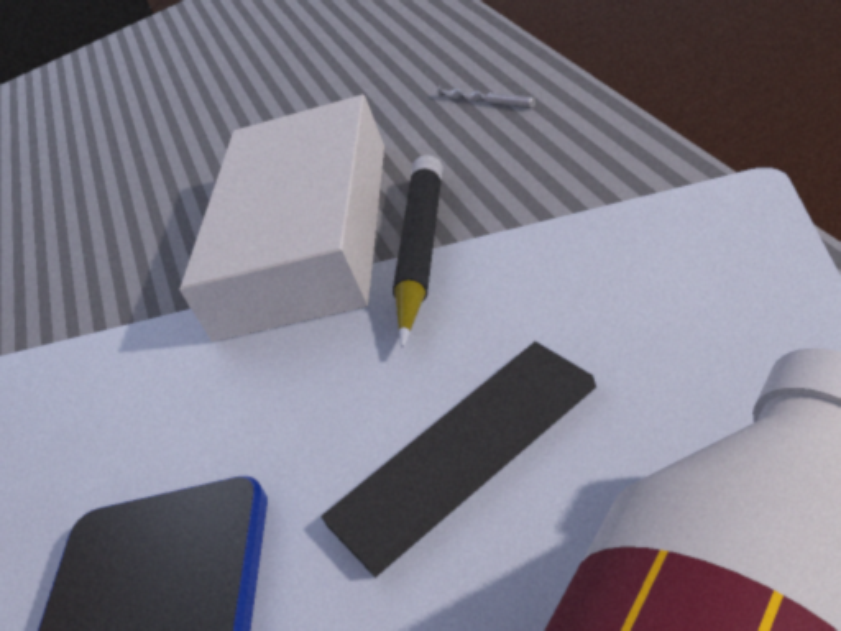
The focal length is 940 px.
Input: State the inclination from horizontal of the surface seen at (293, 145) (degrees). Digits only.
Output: 0
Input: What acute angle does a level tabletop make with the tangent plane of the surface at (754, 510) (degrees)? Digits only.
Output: 5
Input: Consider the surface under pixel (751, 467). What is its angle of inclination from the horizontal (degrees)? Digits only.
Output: 29
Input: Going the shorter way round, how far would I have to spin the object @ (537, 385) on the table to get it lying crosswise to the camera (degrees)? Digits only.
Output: 38
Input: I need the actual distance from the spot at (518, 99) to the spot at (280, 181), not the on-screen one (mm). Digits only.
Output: 121
